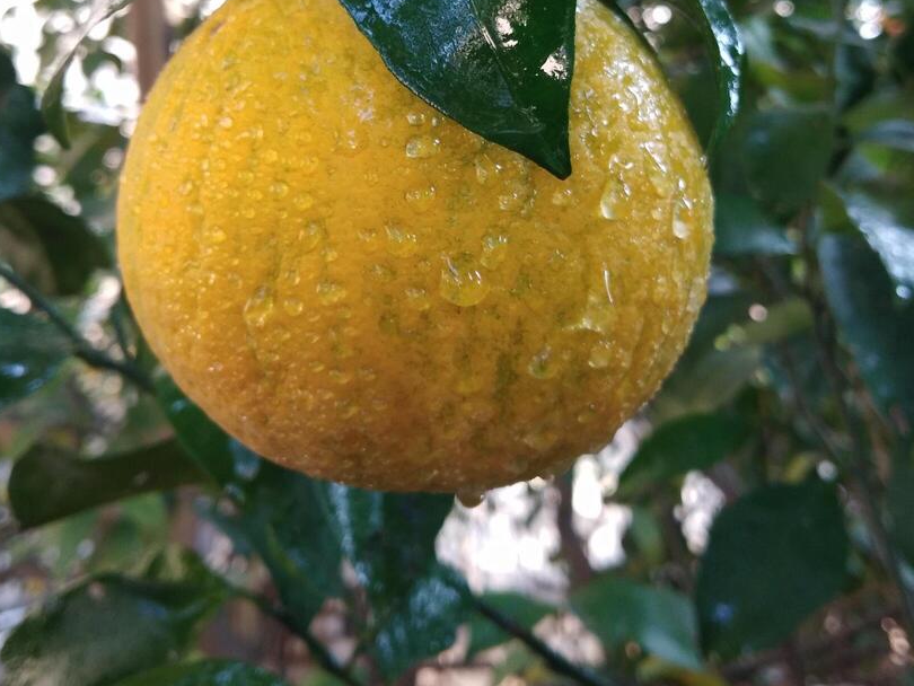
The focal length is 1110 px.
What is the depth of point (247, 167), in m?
0.174
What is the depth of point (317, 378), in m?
0.174
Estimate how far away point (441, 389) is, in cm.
17.4
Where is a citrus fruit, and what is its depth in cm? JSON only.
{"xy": [405, 251], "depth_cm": 16.8}
